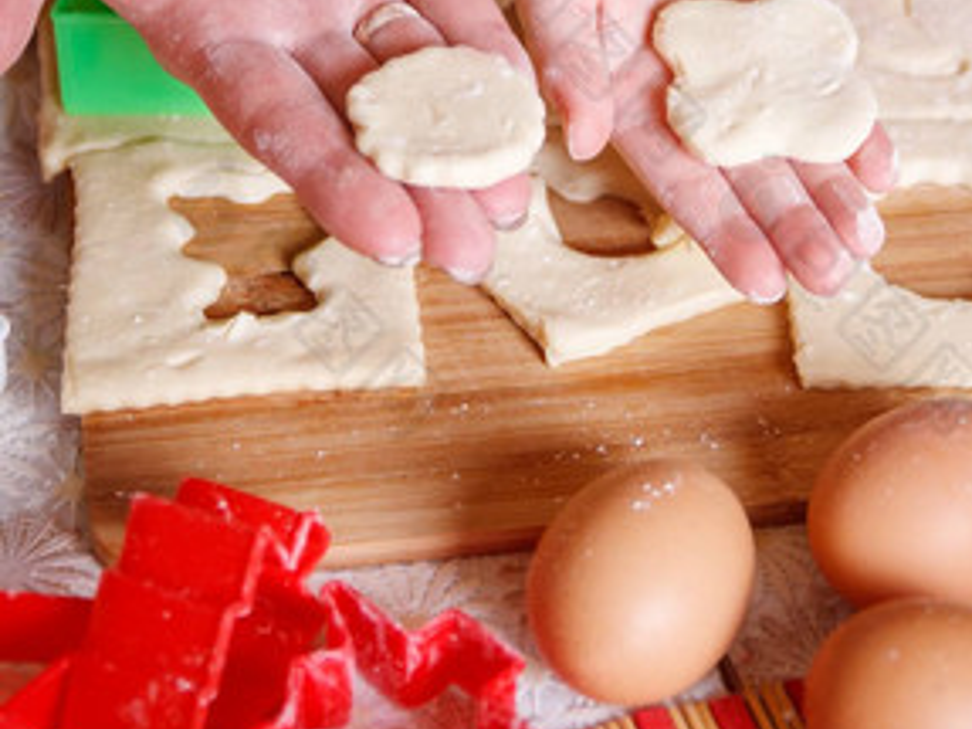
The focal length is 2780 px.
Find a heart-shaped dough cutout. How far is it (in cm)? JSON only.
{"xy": [763, 79], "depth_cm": 67.1}
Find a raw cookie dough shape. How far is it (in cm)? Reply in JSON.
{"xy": [174, 293], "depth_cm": 66.9}
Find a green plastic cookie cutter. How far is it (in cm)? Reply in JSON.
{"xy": [110, 62], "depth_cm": 70.2}
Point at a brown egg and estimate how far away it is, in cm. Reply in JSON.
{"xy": [939, 717], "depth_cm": 54.5}
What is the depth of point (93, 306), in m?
0.66
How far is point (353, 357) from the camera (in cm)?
65.6
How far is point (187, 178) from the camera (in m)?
0.70
